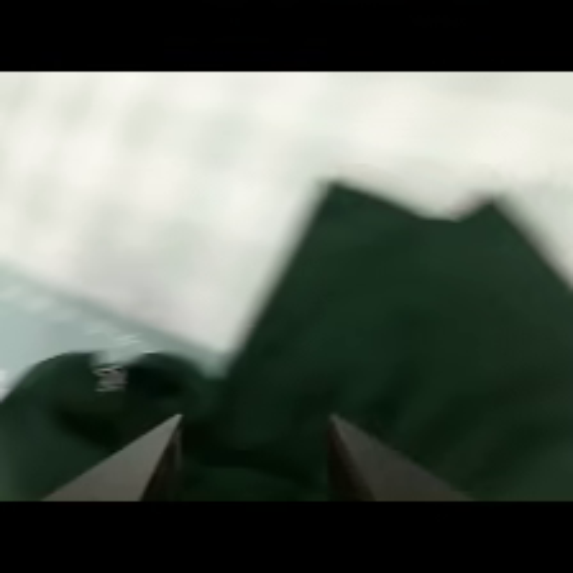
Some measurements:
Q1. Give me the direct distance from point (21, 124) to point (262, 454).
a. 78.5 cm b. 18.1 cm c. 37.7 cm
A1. c. 37.7 cm

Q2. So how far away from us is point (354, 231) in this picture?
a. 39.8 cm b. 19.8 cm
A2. a. 39.8 cm

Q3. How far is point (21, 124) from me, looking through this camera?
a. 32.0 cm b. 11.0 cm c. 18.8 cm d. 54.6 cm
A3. d. 54.6 cm

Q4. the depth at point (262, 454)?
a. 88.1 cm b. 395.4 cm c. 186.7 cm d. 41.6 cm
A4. d. 41.6 cm

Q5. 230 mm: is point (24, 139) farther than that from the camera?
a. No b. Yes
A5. b. Yes

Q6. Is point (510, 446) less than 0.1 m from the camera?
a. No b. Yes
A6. a. No

